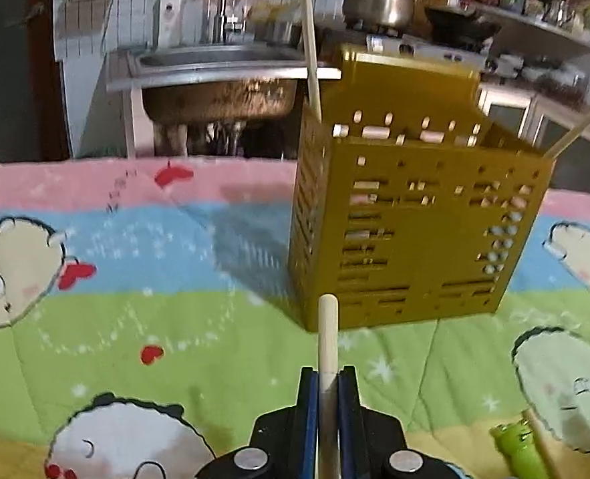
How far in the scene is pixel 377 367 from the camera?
0.236 metres

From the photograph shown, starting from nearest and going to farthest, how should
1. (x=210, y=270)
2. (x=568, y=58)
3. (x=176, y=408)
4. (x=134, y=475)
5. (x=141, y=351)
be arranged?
1. (x=134, y=475)
2. (x=176, y=408)
3. (x=141, y=351)
4. (x=210, y=270)
5. (x=568, y=58)

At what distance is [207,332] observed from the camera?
248 millimetres

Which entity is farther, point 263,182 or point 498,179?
point 263,182

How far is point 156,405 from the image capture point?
0.667 ft

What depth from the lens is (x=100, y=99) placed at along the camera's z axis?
132.9 cm

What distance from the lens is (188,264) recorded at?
29.8 centimetres

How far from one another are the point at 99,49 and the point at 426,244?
4.684 ft

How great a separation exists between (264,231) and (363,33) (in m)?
1.088

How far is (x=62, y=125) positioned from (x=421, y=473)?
5.263 ft

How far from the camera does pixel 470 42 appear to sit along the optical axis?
52.93 inches

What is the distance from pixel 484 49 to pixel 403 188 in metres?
1.653

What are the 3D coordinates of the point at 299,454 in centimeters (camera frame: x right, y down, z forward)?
(0.0, 4.3, 7.5)

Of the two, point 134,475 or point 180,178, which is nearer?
point 134,475

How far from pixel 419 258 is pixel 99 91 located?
56.56 inches

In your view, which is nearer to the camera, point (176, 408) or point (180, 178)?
point (176, 408)

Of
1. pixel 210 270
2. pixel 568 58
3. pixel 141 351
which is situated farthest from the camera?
pixel 568 58

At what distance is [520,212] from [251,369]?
0.640ft

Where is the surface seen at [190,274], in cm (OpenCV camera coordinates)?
(-7.5, 2.4, 28.9)

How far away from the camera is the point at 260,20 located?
1366mm

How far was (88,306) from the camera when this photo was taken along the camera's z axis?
0.256 m

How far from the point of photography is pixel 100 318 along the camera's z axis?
0.248 metres

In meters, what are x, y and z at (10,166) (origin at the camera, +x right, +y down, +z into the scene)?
(-0.355, -0.099, 0.421)
